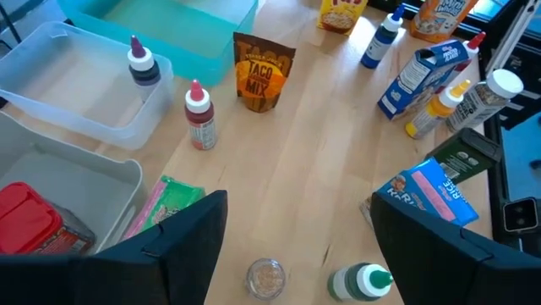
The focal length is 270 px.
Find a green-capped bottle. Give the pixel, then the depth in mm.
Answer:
(359, 284), 253 mm

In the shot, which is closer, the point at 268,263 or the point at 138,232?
the point at 138,232

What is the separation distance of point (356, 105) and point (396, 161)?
11.6cm

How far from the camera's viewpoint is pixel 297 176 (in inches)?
15.43

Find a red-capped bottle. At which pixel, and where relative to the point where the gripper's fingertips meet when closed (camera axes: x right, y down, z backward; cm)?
(199, 119), offset (-9.8, -6.1, -21.8)

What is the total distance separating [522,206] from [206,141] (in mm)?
444

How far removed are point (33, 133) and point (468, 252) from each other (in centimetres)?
40.6

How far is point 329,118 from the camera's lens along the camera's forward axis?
17.70 inches

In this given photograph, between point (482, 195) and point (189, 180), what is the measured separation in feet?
1.46

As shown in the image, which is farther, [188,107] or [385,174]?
[385,174]

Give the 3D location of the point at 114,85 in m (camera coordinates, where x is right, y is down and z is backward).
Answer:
(-0.243, -0.106, -0.416)

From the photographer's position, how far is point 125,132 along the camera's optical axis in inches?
12.84

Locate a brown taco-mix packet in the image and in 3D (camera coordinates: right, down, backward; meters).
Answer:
[263, 71], at (-0.013, -0.113, -0.371)

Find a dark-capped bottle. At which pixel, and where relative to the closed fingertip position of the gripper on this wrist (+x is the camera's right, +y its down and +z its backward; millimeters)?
(142, 63), offset (-167, -130, -218)

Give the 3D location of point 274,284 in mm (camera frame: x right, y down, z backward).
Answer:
(1, 127, -268)

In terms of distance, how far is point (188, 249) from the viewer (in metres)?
0.07

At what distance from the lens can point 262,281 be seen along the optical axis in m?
0.27

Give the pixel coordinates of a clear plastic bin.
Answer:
[77, 94]

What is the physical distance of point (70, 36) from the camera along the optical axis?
395mm

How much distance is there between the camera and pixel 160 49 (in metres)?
0.40

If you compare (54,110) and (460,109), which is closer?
(54,110)

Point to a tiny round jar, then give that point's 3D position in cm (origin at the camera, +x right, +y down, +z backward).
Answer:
(266,275), at (-0.6, 11.9, -27.1)

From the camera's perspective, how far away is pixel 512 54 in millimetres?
610
